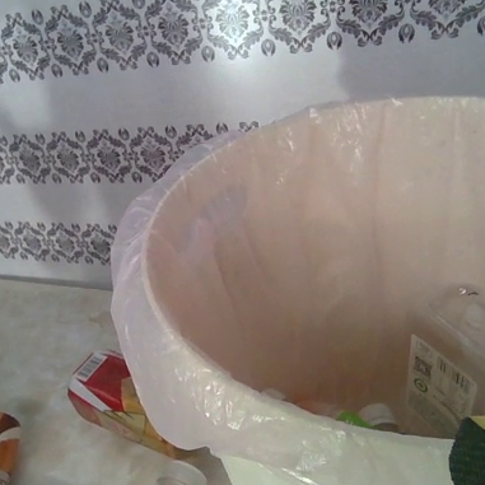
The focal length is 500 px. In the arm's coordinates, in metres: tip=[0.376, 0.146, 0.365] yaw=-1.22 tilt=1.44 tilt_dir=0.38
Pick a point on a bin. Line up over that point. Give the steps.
Bin: at (274, 264)
Going straight down, the gripper lands: below the image
Offset right in the image: about 0.023 m
Offset up in the image: about 0.254 m
Image right, in the arm's axes = (cos(yaw), sin(yaw)) = (cos(-1.22), sin(-1.22)) = (0.344, -0.939)
Image up, in the arm's axes = (-sin(yaw), cos(yaw)) = (0.939, 0.344)
Move = offset right * image right + offset up * image up = 0.023 * (0.344, -0.939) + 0.254 * (0.939, 0.344) = (0.246, 0.066) m
Goal = tip + move = (0.376, 0.146) + (0.246, 0.066) = (0.622, 0.212) m
Length of the move = sqrt(0.246^2 + 0.066^2) = 0.255 m
Lined up before moving (within 0.02 m)? 0.255 >= 0.02, so no
